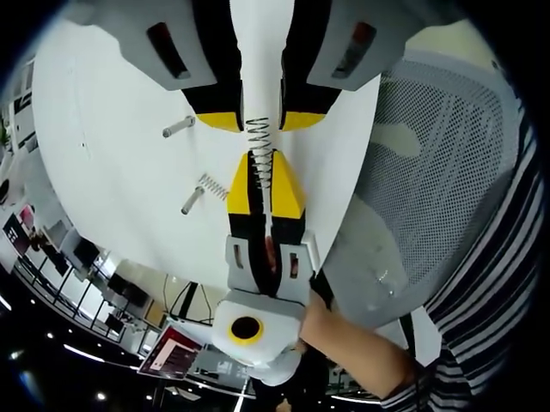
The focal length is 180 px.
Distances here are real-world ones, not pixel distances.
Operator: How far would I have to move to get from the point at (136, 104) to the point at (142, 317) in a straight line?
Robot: Around 509.4 cm, point to point.
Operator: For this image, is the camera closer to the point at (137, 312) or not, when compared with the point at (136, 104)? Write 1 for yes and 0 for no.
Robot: 0
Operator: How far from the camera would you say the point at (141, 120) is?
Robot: Maybe 21.5 cm.
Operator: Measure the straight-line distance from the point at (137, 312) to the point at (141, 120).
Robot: Estimated: 509.4 cm.
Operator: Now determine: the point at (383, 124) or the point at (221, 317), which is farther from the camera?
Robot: That would be the point at (383, 124).
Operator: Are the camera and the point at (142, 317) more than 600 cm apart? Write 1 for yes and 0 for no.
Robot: 0
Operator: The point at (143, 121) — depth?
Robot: I'd say 21.6 cm.
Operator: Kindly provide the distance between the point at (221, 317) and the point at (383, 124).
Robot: I'd say 29.4 cm.
